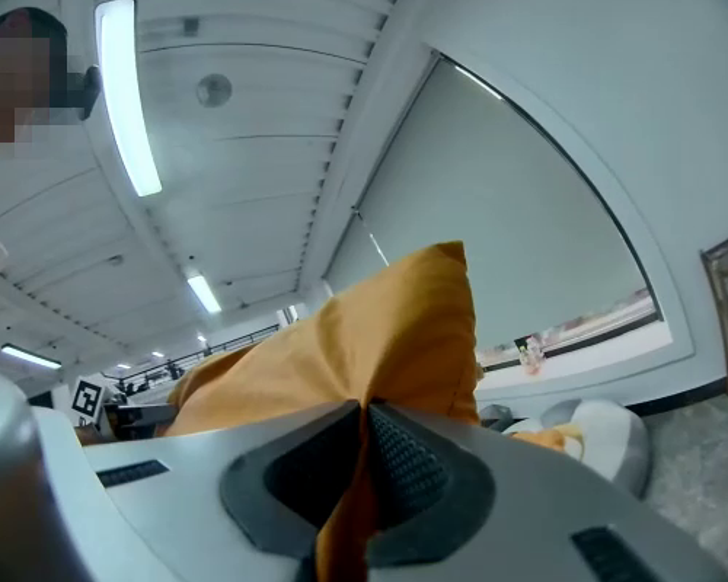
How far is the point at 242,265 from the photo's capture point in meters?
3.068

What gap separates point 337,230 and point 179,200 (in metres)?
1.875

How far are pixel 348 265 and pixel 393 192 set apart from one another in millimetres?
1367

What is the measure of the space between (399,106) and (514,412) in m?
2.560

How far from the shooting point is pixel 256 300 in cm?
425.3

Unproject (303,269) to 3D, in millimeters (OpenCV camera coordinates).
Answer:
(-1097, -383, 3904)

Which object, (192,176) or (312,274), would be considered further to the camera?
(312,274)

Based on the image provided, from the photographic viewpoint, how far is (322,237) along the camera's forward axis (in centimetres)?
296.9

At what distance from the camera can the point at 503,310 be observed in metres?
1.402

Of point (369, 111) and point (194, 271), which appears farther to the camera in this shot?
point (194, 271)

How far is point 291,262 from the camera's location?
3.745 meters

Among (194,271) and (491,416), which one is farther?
(194,271)

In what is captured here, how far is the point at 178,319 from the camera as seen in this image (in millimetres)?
3217

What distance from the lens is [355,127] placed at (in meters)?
1.684

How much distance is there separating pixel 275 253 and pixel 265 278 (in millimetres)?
712

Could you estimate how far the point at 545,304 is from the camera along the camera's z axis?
44.87 inches

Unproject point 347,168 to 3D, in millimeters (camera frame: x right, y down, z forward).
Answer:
(-168, -1231, 2030)
